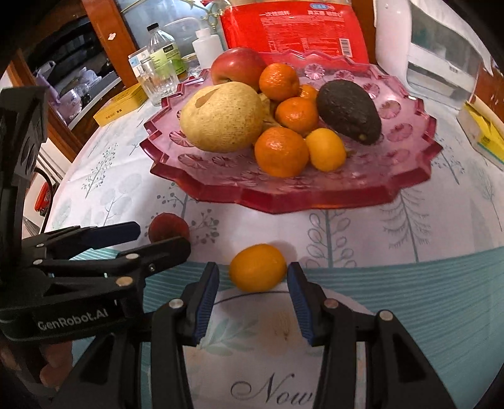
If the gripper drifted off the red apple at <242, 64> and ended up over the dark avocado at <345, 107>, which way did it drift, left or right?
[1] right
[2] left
[1] right
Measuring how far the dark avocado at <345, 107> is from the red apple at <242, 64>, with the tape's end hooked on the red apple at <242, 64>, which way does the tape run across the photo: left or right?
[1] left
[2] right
[2] right
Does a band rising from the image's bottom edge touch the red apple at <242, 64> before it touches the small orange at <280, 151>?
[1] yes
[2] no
[2] no
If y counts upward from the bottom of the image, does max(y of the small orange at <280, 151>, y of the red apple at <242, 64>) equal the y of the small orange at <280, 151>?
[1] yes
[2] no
[2] no
